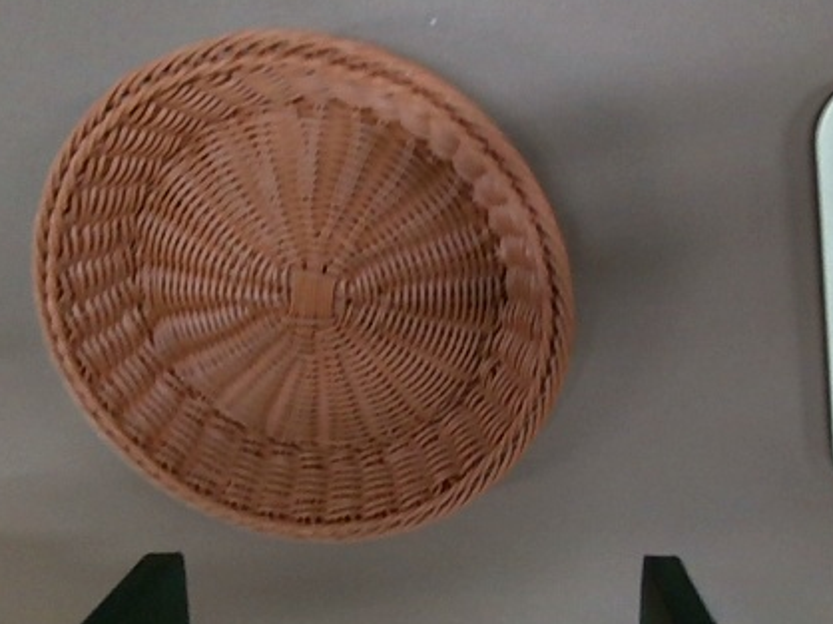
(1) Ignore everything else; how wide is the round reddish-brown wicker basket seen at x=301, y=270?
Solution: Approximately 28.8 cm.
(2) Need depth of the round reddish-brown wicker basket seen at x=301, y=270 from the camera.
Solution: Approximately 44.8 cm.
